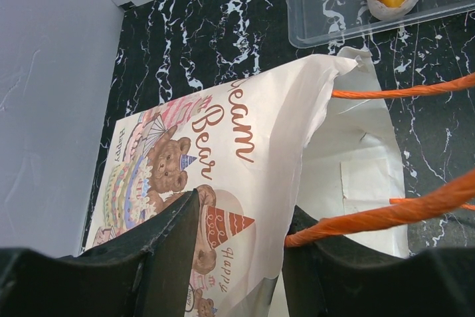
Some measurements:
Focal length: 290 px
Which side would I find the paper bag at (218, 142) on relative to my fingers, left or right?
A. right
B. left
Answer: B.
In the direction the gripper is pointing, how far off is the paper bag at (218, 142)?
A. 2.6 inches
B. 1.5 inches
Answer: B.
